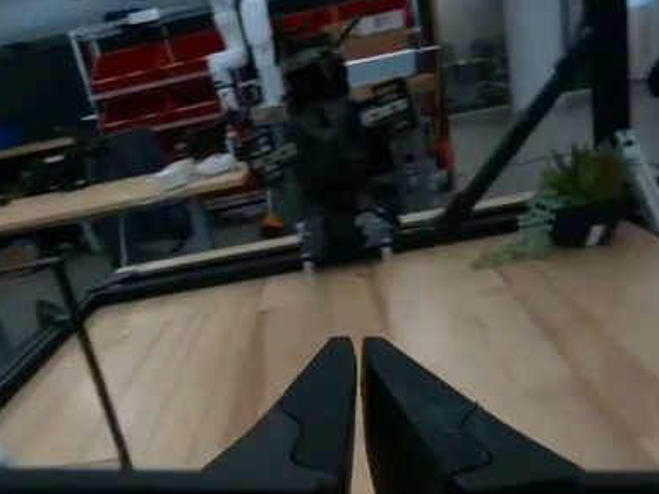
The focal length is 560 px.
How far away does the spot at (83, 59) sit from the point where this was shot, in centimeters? Roughly is fine. Format: JSON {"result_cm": 447}
Depth to the spot at (628, 148), please. Give it in centimeters. Roughly is fine. Format: JSON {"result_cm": 69}
Is the spot at (615, 203) farther from the camera than the spot at (234, 172)? Format: JSON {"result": false}
Please tell me the depth of the spot at (114, 146) as seen from the camera. Give it in centimeters. Roughly is fine. Format: JSON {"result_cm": 300}
How far away does the spot at (515, 251) sit from the point where this was shot, in centimeters? Roughly is fine. Format: JSON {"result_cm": 68}
Could you estimate how far the spot at (445, 275) is from the camera, in centimeters? Roughly is fine. Format: JSON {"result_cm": 66}
How distant is the spot at (114, 146) from the spot at (234, 172), in centimeters? Roughly is fine. Format: JSON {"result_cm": 109}
